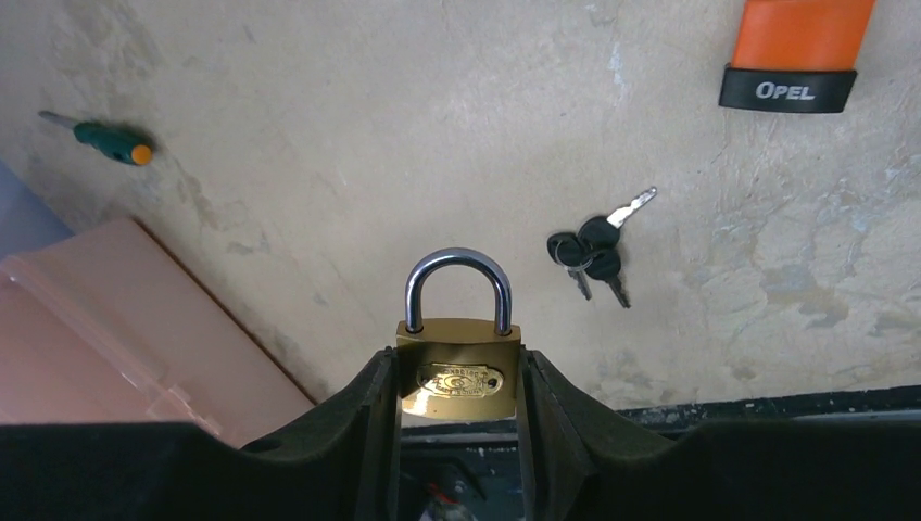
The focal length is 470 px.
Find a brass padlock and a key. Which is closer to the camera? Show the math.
Brass padlock: pixel (455, 352), depth ~ 13.6 cm
Key: pixel (567, 252), depth ~ 29.5 cm
Compare the depths: 13.6 < 29.5
Closer to the camera: brass padlock
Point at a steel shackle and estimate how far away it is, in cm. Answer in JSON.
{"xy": [468, 257], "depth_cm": 13.2}
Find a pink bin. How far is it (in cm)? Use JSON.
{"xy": [126, 350], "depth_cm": 44.3}
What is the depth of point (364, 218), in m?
0.362
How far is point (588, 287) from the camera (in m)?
0.313
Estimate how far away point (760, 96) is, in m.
0.191
